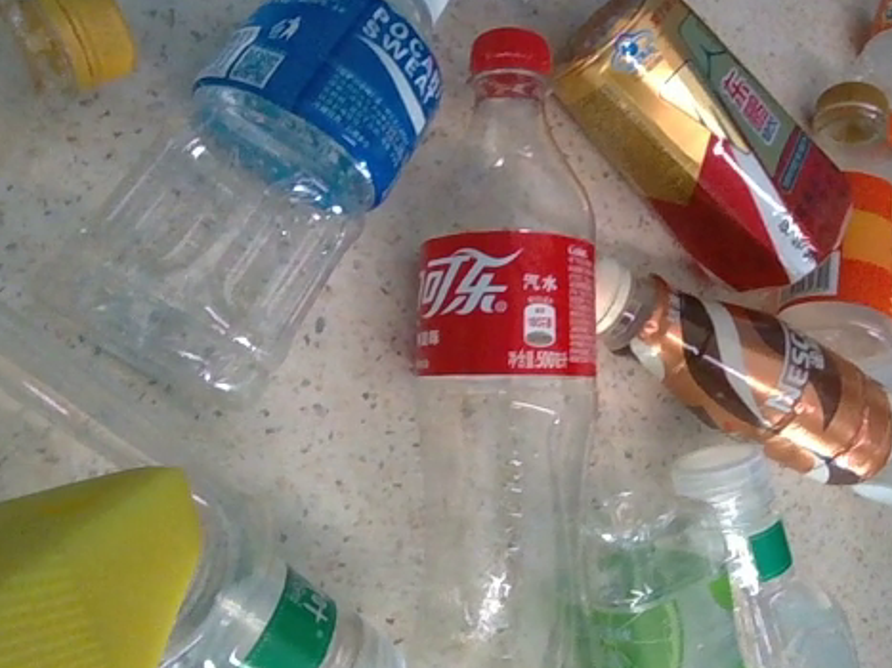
**Question:** Loading items starting from the right side of the image, is the red-labelled cola bottle seen at (507, 306) loaded after or before the blue-labelled bottle seen at (323, 88)?
**Answer:** before

**Question:** Which would survive longer if the image were gradually cropped from the right: the blue-labelled bottle seen at (323, 88) or the red-labelled cola bottle seen at (507, 306)?
**Answer:** the blue-labelled bottle

